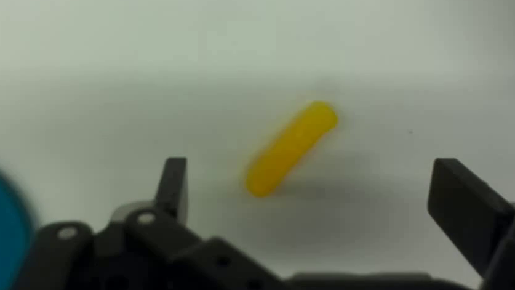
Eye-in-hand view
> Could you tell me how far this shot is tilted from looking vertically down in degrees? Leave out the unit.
22
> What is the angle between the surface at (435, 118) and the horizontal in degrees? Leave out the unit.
0
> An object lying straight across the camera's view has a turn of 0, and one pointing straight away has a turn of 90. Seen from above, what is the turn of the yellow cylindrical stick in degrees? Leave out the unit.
46
